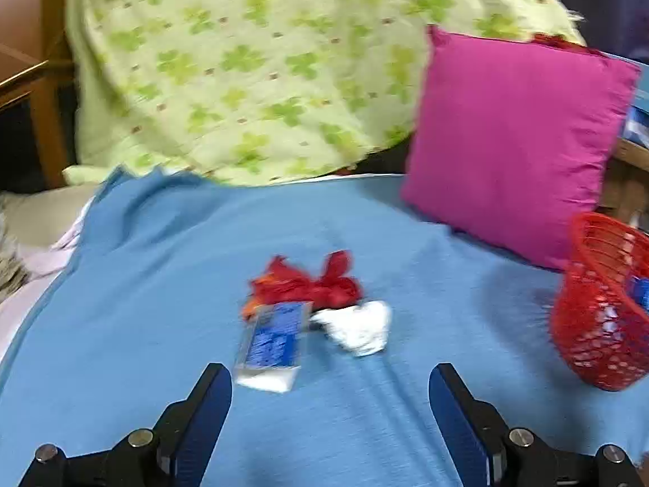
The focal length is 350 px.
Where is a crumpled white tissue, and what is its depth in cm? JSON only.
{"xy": [357, 326], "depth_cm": 34.2}
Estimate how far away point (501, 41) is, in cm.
42.9
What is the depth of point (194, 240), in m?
0.587
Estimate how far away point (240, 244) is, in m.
0.570
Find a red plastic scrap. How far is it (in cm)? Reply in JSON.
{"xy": [306, 281], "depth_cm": 40.0}
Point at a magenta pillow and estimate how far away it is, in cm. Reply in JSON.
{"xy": [515, 145], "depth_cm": 43.0}
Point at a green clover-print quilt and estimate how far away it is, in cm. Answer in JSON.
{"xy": [272, 38], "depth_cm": 86.1}
